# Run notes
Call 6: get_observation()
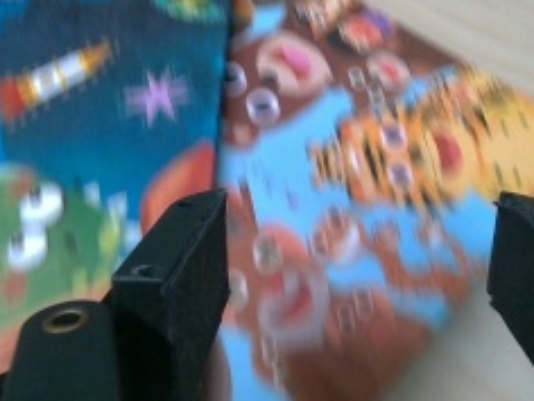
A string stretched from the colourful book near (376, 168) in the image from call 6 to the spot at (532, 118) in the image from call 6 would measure 2 inches.
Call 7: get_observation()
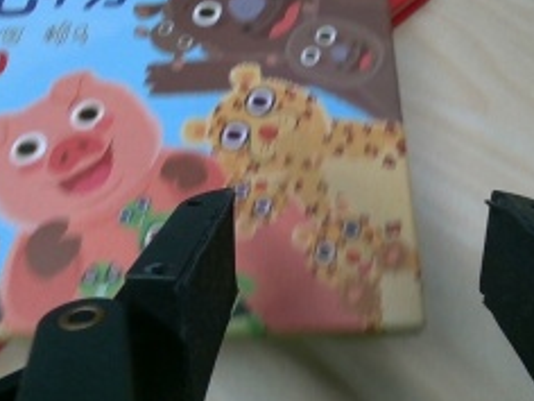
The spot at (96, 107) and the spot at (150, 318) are 4 inches apart.
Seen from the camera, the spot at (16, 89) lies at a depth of 6 inches.
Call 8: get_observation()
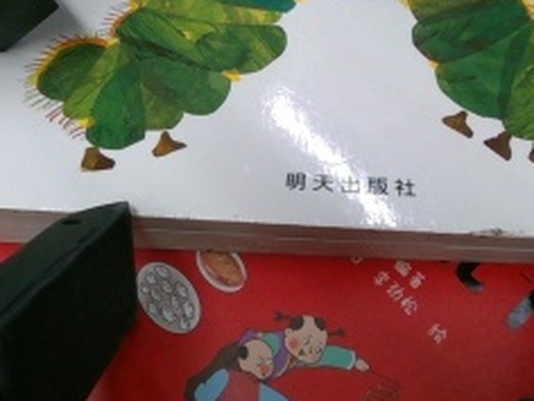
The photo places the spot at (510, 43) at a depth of 4 inches.
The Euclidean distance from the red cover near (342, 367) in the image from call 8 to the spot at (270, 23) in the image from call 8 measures 3 inches.
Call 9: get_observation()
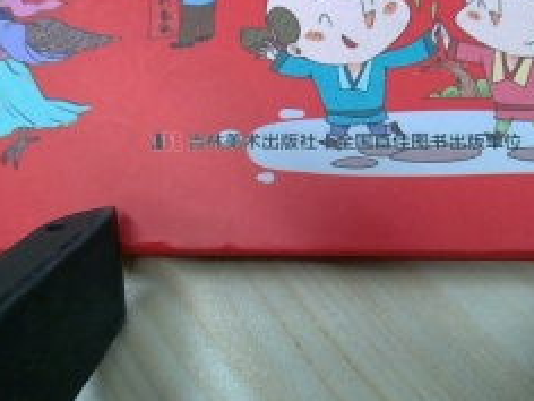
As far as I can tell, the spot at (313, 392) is 4 inches from the camera.
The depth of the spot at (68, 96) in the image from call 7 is 6 inches.
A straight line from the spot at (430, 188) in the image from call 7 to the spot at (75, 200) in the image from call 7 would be 4 inches long.
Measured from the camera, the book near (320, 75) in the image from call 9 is 4 inches away.
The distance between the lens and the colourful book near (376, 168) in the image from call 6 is 6 inches.
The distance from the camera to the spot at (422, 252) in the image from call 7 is 6 inches.
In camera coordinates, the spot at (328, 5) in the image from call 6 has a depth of 8 inches.
